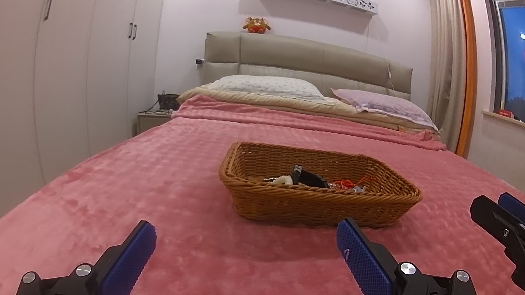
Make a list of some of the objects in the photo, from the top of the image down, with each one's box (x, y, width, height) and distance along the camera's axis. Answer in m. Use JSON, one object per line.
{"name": "red plush toy", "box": [243, 17, 28, 17], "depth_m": 1.665}
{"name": "white pillow", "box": [203, 75, 124, 28], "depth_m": 1.253}
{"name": "pink pillow", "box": [331, 89, 107, 42], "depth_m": 1.215}
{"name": "white nightstand", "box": [137, 112, 34, 22], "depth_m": 1.644}
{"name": "brown wicker basket", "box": [219, 142, 203, 86], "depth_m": 0.240}
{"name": "black plastic object", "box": [291, 165, 38, 23], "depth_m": 0.301}
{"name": "red string", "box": [332, 176, 41, 14], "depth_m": 0.365}

